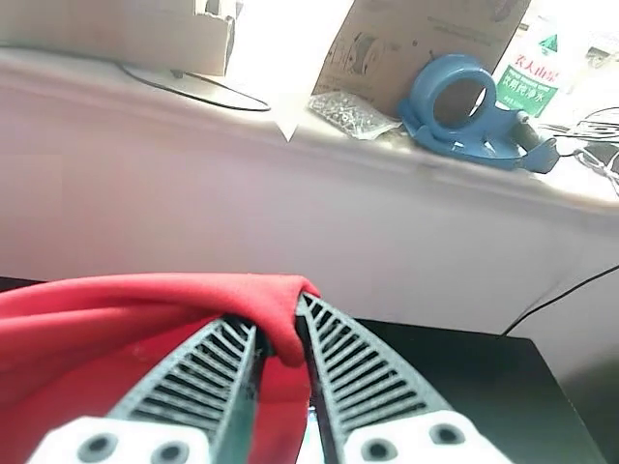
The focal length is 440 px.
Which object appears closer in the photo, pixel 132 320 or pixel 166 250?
pixel 132 320

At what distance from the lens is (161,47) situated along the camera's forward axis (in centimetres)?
36.6

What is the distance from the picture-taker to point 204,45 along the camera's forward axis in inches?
14.55

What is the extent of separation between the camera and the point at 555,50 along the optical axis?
428 millimetres

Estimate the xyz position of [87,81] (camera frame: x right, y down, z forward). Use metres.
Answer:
(-0.177, -0.116, 0.359)

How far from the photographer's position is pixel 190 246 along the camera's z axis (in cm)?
48.2

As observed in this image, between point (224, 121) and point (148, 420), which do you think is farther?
point (224, 121)

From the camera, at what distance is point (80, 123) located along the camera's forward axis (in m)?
0.383

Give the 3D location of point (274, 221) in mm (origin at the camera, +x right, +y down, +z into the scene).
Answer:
(-33, -2, 465)

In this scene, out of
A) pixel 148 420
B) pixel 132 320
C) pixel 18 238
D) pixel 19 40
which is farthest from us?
pixel 18 238

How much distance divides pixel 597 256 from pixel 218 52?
47.6cm

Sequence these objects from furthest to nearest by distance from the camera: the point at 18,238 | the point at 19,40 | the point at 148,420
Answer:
the point at 18,238
the point at 19,40
the point at 148,420

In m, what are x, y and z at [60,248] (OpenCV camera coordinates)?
(-0.263, 0.027, 0.474)

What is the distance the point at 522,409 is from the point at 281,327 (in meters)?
0.535

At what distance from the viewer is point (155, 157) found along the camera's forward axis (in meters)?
0.407

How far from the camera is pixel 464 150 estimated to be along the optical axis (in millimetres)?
416

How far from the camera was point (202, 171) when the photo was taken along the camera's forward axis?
420mm

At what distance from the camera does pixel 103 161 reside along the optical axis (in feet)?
1.341

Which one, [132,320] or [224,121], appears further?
[224,121]

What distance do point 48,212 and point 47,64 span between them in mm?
154

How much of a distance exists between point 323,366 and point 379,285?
45.1 cm

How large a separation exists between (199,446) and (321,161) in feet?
1.172

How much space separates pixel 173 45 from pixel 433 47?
0.232 meters
